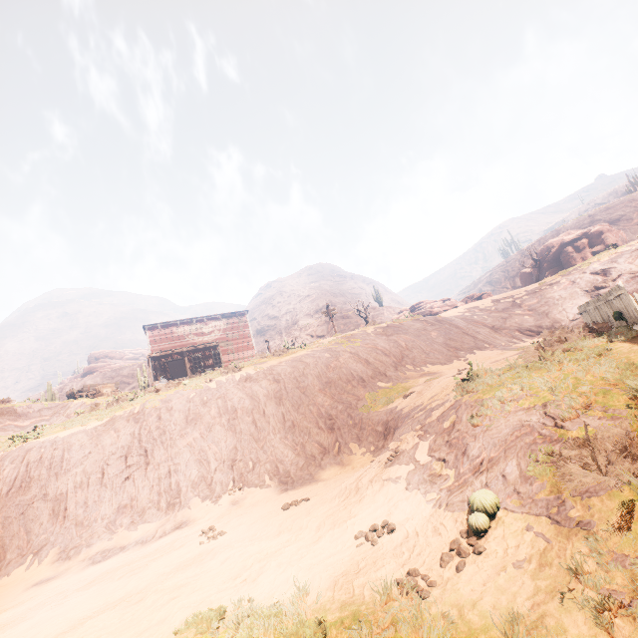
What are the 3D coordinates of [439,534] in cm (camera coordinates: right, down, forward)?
(176, 317, 468)

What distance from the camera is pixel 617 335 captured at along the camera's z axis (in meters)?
6.44

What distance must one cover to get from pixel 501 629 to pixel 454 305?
3646 cm

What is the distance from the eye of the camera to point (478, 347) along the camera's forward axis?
19625 mm

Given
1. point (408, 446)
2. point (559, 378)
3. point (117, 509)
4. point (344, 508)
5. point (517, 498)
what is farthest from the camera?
point (117, 509)

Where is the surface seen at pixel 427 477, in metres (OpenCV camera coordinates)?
(2.14, 3.12, 6.31)

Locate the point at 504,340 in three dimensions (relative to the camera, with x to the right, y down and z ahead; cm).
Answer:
(1396, 161, 2395)

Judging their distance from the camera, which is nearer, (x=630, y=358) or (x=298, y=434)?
(x=630, y=358)

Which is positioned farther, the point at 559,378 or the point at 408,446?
the point at 408,446

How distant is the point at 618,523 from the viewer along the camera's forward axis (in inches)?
117

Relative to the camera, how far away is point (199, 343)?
3259 cm

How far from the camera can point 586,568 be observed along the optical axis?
111 inches

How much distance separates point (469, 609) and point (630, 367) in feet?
13.3

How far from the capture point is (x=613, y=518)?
3031 millimetres

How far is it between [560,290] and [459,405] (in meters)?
26.0

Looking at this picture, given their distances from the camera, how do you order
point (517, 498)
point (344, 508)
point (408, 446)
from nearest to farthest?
point (517, 498) < point (344, 508) < point (408, 446)

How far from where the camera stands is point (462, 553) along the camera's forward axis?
3.96m

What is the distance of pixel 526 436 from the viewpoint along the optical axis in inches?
190

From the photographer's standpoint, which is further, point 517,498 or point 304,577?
point 304,577

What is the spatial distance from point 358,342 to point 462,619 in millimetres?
17835

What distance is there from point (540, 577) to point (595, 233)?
4196 centimetres

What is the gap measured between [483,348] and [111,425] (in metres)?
20.4

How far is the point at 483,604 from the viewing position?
3.15m
